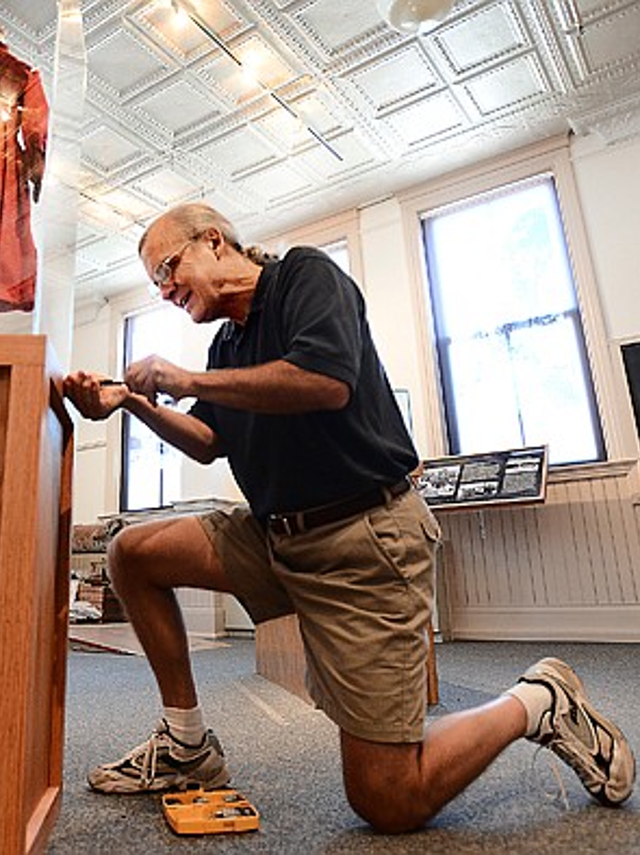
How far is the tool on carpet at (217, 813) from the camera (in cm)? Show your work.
Edges: (162, 815), (257, 810)
Real size ≈ 15.8 cm
Size in the image = √((257 − 162)² + (815 − 810)²) = 95 px
Focal length ≈ 640 px
Depth = focal length × real size / size in the image = 640 × 15.8 / 95 = 106.4 cm
